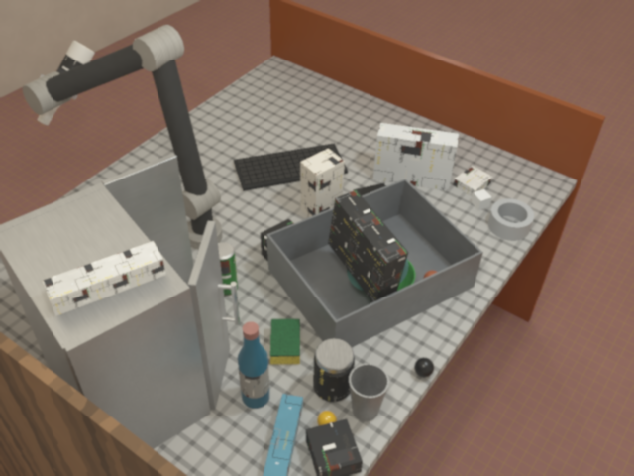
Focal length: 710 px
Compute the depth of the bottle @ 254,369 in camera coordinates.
4.5 ft
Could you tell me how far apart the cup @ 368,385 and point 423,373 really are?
0.4 ft
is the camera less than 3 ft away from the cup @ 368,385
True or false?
false
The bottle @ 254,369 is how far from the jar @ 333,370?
0.5 ft
